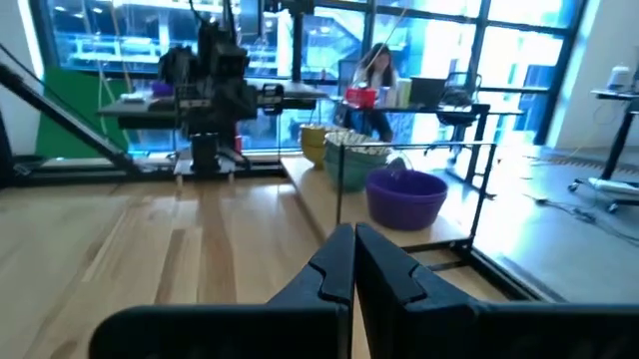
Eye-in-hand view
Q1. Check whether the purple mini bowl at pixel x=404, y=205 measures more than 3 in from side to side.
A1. Yes.

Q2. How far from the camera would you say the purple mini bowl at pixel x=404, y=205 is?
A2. 42.4 cm.

